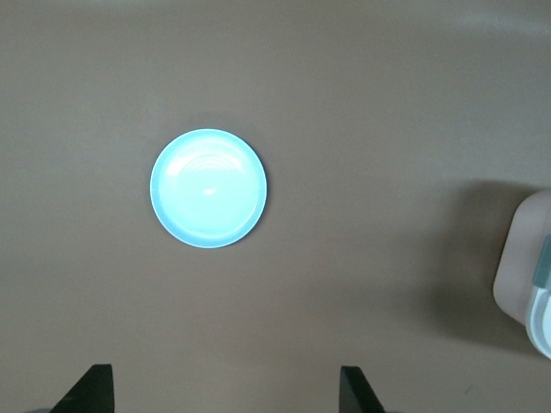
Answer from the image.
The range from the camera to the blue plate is 24.0 in.
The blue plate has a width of 7.3 in.
